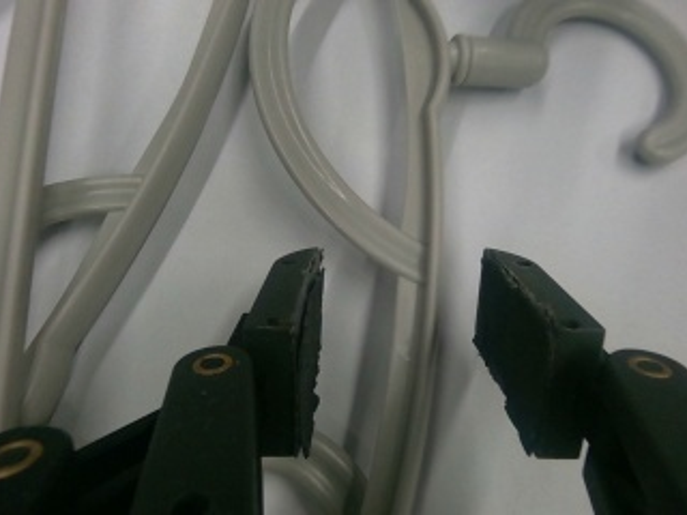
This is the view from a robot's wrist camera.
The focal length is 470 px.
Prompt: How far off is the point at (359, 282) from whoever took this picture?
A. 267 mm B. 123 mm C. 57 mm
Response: B.

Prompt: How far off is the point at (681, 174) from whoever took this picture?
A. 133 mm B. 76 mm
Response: A.

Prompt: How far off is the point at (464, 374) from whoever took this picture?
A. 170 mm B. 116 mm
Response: B.

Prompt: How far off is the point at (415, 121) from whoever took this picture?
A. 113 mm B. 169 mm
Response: A.

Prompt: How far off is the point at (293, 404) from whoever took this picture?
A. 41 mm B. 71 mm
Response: B.

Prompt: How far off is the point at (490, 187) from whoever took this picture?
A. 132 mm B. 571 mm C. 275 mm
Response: A.

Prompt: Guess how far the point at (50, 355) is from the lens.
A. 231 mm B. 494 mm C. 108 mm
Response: C.

